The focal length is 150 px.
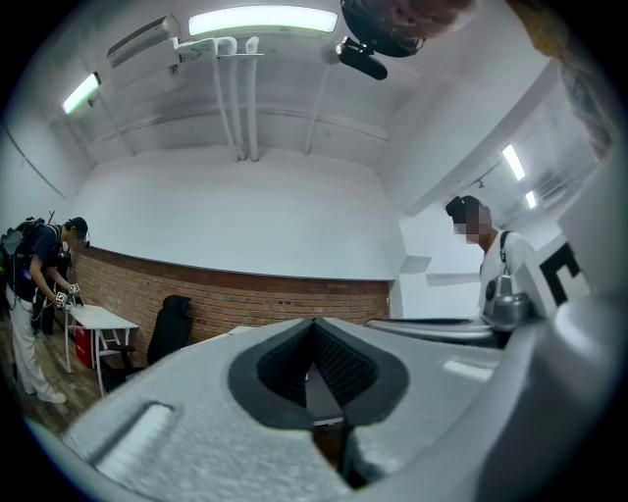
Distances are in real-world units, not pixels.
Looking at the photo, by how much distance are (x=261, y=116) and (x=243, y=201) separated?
1.078 meters

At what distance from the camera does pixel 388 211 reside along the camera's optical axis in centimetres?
169.5

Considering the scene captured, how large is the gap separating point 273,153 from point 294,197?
79.3cm

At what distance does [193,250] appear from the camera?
1.096 meters

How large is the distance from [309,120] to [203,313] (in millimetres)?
2315

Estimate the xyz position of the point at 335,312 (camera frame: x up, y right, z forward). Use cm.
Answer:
(-60.3, 19.2, 133.2)

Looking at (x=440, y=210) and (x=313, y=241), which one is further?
(x=440, y=210)

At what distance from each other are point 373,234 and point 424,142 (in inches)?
46.54

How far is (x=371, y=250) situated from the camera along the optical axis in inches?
59.21

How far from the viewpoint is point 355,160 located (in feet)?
6.430

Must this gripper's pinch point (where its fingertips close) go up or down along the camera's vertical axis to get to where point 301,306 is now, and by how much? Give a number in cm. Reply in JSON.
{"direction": "down", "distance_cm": 46.9}

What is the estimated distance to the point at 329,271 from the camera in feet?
4.333

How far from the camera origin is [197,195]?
4.156ft

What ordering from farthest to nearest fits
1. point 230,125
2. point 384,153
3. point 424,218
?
point 384,153, point 424,218, point 230,125

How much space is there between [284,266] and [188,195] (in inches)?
50.76

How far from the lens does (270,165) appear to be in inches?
63.12

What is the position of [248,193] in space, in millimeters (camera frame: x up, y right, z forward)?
(573, -683, 1405)

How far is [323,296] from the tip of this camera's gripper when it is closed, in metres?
1.315

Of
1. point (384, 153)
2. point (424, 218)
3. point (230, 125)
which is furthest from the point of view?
point (384, 153)

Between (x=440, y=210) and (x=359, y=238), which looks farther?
(x=440, y=210)

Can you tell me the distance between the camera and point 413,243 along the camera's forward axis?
55.35 inches

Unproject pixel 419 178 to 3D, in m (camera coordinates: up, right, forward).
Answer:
(0.745, 1.110, 1.294)

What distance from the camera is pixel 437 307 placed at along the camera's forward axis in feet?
4.683

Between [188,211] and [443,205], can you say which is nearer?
[188,211]

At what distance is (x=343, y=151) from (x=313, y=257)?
5.180 ft

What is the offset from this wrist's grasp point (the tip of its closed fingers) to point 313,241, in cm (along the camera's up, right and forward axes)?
(12.2, -2.0, 127.2)

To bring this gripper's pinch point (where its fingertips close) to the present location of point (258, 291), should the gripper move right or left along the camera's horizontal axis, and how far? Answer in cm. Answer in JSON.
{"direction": "left", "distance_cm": 50.9}
